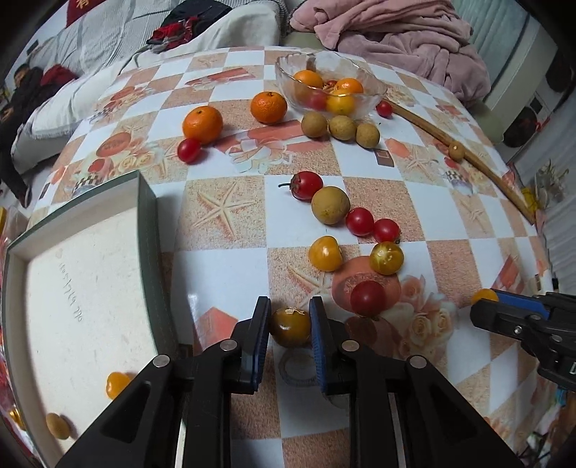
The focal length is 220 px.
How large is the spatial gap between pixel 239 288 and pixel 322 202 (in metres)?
0.077

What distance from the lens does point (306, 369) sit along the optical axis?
119 mm

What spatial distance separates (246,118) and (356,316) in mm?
211

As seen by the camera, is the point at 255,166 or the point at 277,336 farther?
the point at 255,166

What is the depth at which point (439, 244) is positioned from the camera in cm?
16.5

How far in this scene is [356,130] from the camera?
0.190 metres

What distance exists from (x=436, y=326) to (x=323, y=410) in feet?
0.336

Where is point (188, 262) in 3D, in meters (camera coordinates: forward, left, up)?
(0.138, 0.068, -0.011)

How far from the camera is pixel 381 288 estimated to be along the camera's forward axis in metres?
0.126

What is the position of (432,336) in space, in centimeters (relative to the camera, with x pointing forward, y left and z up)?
(13.2, -10.7, -6.8)

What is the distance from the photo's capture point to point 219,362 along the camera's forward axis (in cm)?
6.8

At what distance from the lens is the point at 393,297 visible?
0.467 ft

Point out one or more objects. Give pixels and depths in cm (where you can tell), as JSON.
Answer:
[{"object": "longan", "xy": [58, 425]}, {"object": "dark yellow cherry tomato", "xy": [289, 328], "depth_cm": 10.8}, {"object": "shallow white tray", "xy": [83, 288]}, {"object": "glass bowl", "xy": [367, 73]}]

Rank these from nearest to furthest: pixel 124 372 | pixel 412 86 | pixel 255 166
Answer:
pixel 124 372 → pixel 255 166 → pixel 412 86

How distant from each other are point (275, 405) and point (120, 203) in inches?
7.24

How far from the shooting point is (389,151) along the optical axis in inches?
8.04

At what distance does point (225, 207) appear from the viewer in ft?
0.517

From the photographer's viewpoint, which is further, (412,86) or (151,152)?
(412,86)
